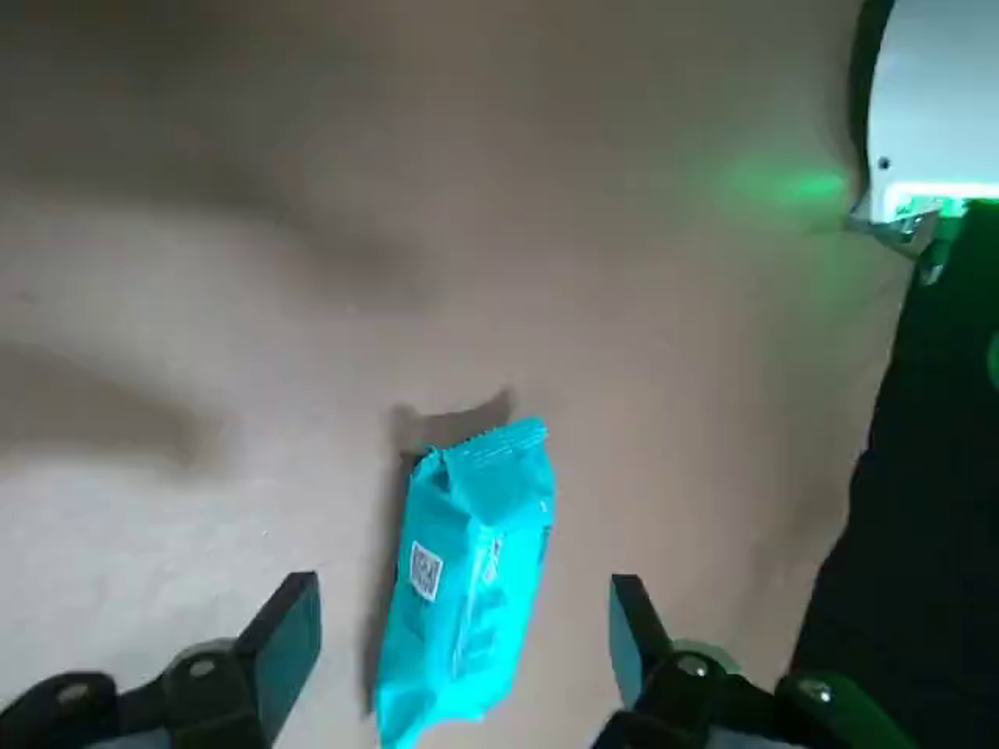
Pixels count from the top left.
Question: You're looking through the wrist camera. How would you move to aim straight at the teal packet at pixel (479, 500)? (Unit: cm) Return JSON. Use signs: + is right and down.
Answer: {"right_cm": 0.1, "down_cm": -0.9}

